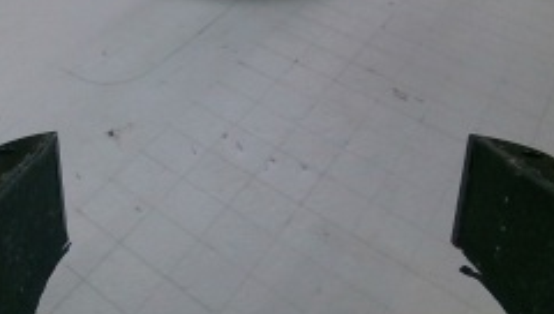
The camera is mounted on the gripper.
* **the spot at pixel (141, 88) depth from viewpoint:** 24.5 cm
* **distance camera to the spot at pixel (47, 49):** 25.5 cm
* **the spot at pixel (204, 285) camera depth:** 18.5 cm
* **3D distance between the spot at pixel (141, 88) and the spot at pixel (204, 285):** 10.9 cm
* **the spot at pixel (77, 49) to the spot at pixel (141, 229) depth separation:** 6.3 cm
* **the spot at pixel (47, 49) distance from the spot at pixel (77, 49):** 1.6 cm
